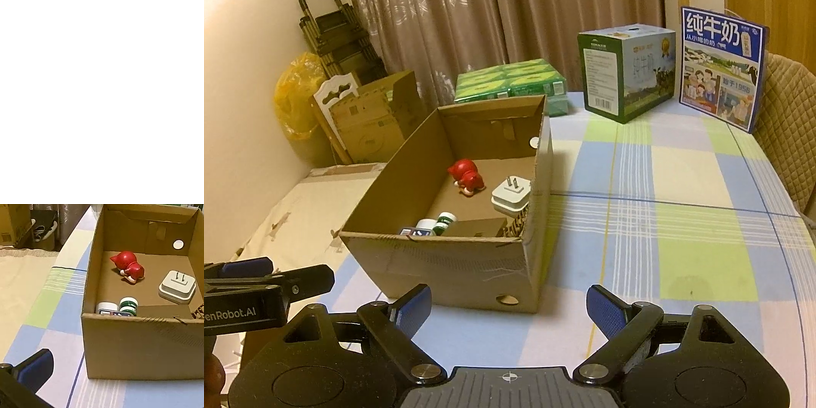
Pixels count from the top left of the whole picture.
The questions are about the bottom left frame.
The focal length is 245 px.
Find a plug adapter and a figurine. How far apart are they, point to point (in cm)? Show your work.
Plug adapter: pixel (177, 286), depth ≈ 45.2 cm
Figurine: pixel (128, 268), depth ≈ 48.4 cm
Gap in the image plane ≈ 9.9 cm
Depth gap = 48.4 - 45.2 = 3.2 cm
Distance = √(gap in the image plane² + depth gap²) = √(9.9² + 3.2²) = 10.4 cm
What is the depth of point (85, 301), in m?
0.275
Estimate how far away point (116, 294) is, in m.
0.468
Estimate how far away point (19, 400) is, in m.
0.067
